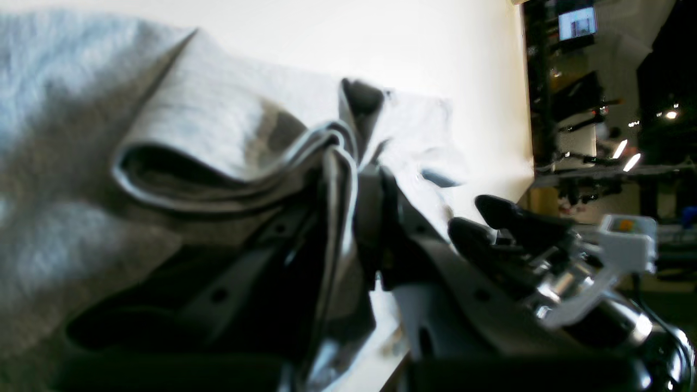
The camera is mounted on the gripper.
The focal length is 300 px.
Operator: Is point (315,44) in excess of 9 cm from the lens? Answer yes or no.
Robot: yes
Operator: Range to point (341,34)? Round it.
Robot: around 22 cm
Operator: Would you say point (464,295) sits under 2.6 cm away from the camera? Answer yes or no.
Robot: no
